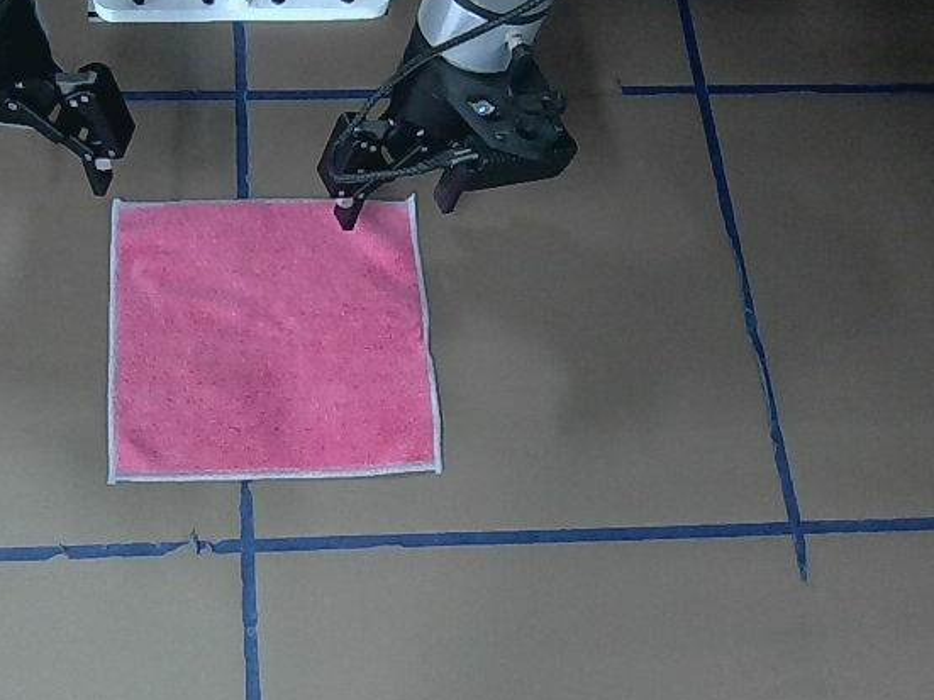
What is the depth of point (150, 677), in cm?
79.3
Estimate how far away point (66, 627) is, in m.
0.807
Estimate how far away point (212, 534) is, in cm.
83.6
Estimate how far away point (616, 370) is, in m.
0.908
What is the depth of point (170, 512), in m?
0.843
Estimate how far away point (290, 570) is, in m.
0.827
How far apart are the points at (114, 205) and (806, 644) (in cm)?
61.8
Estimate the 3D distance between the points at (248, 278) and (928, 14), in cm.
67.7
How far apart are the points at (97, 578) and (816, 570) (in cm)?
51.4
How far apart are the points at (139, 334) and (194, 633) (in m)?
0.234
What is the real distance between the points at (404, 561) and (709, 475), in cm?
24.1
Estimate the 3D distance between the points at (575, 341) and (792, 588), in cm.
24.1
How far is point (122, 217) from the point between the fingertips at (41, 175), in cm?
12.3
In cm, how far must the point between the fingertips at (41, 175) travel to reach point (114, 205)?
12.8
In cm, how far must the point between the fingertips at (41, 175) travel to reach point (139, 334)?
14.2
